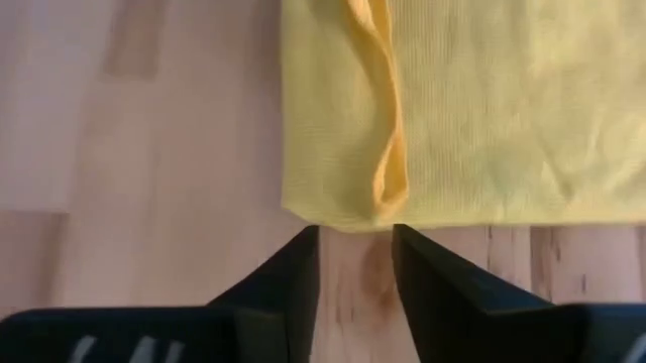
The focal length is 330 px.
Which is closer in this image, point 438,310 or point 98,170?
point 438,310

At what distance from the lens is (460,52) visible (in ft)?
0.45

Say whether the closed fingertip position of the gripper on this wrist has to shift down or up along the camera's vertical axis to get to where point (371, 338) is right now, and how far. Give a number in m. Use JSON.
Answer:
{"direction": "down", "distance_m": 0.042}

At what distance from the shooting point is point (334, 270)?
132mm

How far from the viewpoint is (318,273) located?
0.09 m

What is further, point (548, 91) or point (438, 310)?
point (548, 91)

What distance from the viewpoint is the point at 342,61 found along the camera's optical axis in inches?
5.46

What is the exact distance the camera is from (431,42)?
0.14 metres

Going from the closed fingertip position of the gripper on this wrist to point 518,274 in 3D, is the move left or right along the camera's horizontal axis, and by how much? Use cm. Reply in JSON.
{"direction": "right", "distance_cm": 6.6}

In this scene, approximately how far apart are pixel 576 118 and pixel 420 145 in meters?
0.06

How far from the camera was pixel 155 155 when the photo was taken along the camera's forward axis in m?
0.15

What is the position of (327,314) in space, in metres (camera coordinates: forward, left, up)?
(0.130, -0.001, -0.052)

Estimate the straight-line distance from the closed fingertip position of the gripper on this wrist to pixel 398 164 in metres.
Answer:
0.04

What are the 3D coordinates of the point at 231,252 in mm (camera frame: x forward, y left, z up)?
(136, 38, -29)

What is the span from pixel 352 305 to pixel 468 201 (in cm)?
6.2

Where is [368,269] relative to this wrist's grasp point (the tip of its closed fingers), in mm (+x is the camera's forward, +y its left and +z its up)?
(23, -8, -16)

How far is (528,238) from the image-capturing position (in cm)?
12.8

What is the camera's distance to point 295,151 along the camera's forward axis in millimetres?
138

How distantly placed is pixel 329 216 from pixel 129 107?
0.342ft

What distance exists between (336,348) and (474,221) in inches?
2.91

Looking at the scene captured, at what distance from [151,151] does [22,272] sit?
7.5 centimetres

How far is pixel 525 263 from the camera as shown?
12.6 centimetres

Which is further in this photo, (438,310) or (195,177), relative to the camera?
(195,177)

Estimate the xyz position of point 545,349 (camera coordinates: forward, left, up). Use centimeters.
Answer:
(4.1, -2.8, -2.1)

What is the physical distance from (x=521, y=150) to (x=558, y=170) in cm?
1.6
